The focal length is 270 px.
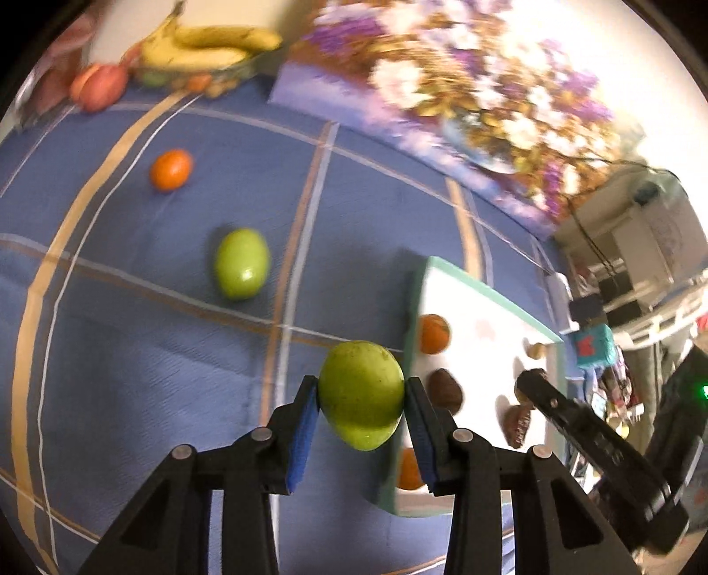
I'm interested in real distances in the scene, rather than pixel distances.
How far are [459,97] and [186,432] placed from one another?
0.469 meters

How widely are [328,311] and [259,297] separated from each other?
0.182ft

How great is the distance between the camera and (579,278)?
1.754 feet

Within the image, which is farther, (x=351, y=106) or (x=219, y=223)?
(x=351, y=106)

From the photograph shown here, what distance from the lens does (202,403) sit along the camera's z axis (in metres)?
0.153

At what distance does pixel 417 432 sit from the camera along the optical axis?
9.0cm

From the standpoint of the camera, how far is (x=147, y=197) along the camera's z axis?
171 millimetres

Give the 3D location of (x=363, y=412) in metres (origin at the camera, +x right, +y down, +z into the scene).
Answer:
(0.002, 0.040, 0.102)

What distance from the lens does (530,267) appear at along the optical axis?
415 millimetres

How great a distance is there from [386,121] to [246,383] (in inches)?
14.16

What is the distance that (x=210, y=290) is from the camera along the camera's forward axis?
0.179 metres

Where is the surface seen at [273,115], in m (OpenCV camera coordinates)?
(-0.107, -0.247, 0.266)

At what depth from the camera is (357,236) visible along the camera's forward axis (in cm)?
25.4

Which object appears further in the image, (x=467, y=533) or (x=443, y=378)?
(x=443, y=378)

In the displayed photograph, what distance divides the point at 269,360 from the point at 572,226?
30.09 inches

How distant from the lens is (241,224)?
0.675 feet

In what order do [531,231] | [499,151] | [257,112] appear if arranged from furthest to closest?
[531,231], [499,151], [257,112]

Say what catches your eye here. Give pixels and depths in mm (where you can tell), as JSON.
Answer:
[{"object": "red fruit", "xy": [100, 86]}, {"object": "green fruit", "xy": [361, 394], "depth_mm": 103}, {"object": "small orange", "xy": [171, 169], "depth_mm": 165}, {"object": "white tray", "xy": [416, 319], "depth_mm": 223}]
